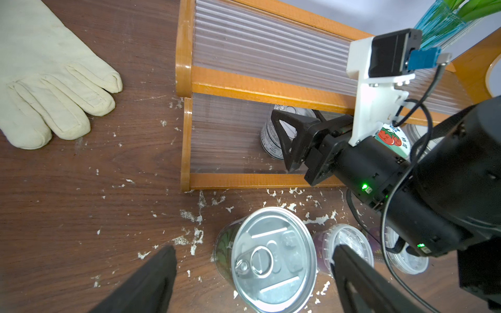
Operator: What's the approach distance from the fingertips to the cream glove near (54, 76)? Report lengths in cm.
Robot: Along the gripper's pointing direction, the cream glove near (54, 76) lies ahead of the fingertips by 19.4 cm.
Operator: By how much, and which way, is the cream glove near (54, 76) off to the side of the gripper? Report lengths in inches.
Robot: Lining my fingers up with the cream glove near (54, 76) takes a sideways move of 10.5 in left.
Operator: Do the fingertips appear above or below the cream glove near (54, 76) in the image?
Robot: The fingertips appear below the cream glove near (54, 76) in the image.
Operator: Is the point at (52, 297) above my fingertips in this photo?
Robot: No.
